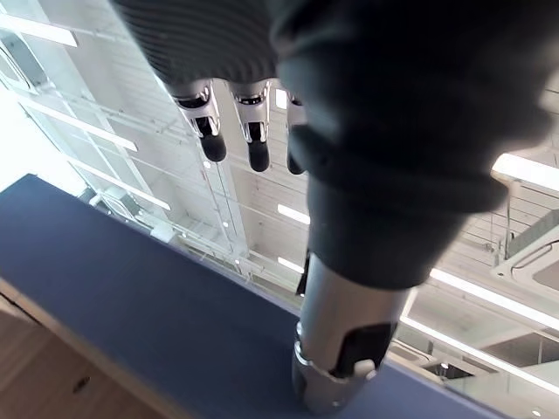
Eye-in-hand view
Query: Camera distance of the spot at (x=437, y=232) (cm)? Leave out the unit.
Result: 5.2
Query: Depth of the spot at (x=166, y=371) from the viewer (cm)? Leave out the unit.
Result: 10.5
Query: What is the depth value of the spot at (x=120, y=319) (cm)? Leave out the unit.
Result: 11.5
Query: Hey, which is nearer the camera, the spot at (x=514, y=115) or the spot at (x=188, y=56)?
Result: spot at (x=514, y=115)
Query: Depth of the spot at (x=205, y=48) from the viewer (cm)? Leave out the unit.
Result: 6.9
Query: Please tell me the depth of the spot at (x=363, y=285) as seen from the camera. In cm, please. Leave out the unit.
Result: 6.2
